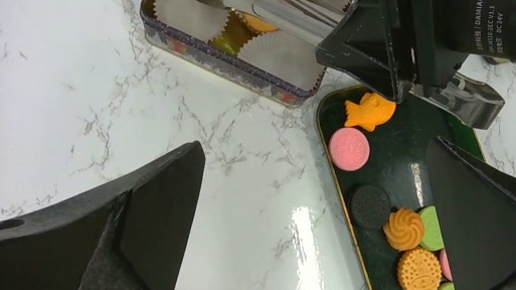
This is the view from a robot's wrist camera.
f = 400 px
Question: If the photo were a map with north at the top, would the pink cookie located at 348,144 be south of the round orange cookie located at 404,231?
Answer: no

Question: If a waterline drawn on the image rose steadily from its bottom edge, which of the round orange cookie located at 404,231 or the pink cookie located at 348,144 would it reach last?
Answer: the pink cookie

